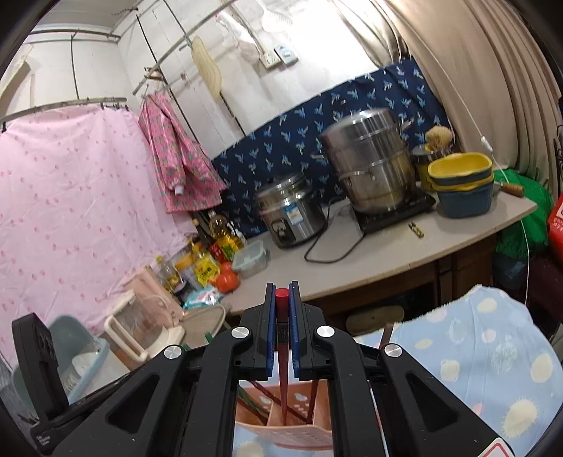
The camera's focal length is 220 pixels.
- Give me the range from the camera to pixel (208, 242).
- 1040 mm.
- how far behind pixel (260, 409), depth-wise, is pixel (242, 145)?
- 752 mm.
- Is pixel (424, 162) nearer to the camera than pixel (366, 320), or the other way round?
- Pixel (424, 162).
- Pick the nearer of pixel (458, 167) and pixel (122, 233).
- Pixel (458, 167).
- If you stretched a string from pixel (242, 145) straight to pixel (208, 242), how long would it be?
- 512 mm.
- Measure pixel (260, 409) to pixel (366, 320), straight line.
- 799 mm.
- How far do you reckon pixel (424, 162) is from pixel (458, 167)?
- 160 mm.
